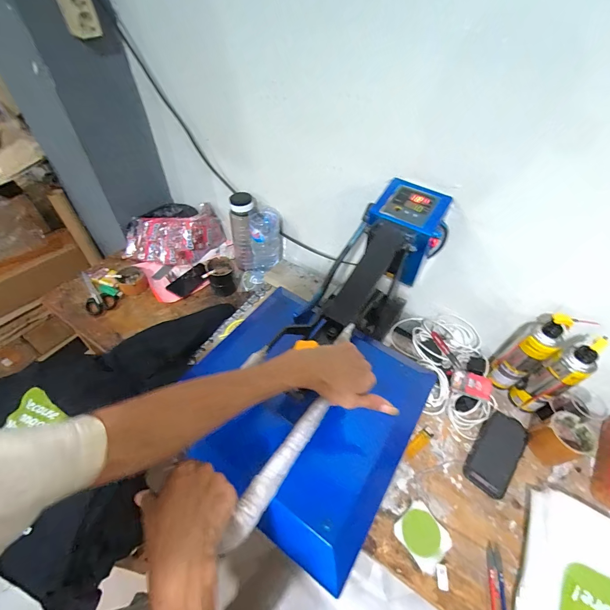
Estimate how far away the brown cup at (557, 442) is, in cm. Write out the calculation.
Edge pixels: (534, 456), (586, 424)
Actual size ≈ 12.9 cm
Apparent size = √((586 - 534)² + (456 - 424)²) = 61 px
Focal length ≈ 320 px
Depth = focal length × actual size / apparent size = 320 × 12.9 / 61 = 67.7 cm
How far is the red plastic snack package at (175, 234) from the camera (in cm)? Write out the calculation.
Edge pixels: (126, 240), (225, 233)
Actual size ≈ 32.4 cm
Apparent size = √((225 - 126)² + (240 - 233)²) = 99 px
Depth = focal length × actual size / apparent size = 320 × 32.4 / 99 = 104.7 cm
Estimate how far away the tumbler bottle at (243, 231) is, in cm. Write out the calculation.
Edge pixels: (242, 191), (242, 270)
Actual size ≈ 24.1 cm
Apparent size = 270 - 191 = 79 px
Depth = focal length × actual size / apparent size = 320 × 24.1 / 79 = 97.6 cm
